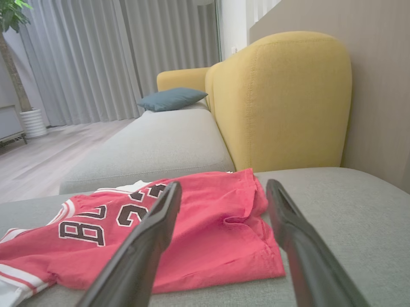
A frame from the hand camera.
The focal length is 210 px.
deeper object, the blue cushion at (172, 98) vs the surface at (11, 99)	the surface at (11, 99)
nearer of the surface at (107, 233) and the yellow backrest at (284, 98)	the surface at (107, 233)
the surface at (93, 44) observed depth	343.7 centimeters
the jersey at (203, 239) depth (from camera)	26.5 centimeters
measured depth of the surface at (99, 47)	345.0 centimeters
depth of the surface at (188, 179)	39.0 centimeters
